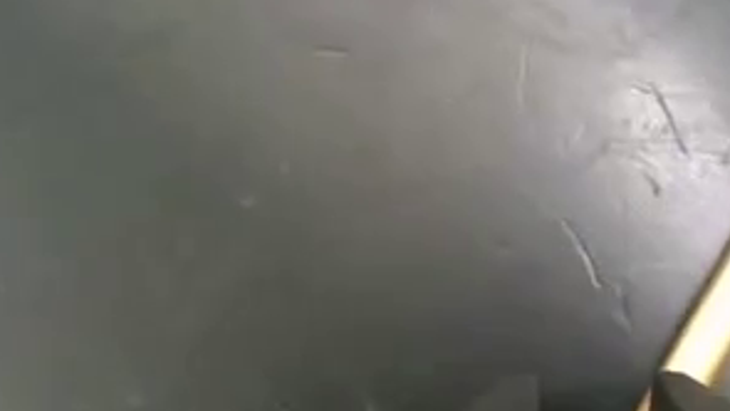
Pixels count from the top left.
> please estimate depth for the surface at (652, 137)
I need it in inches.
4.2 inches
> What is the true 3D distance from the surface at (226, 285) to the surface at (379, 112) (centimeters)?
3.3 centimeters
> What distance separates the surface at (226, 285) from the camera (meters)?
0.118 meters
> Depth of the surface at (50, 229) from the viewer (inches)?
4.9 inches
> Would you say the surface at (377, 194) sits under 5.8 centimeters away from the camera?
No
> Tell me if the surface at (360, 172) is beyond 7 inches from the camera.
No
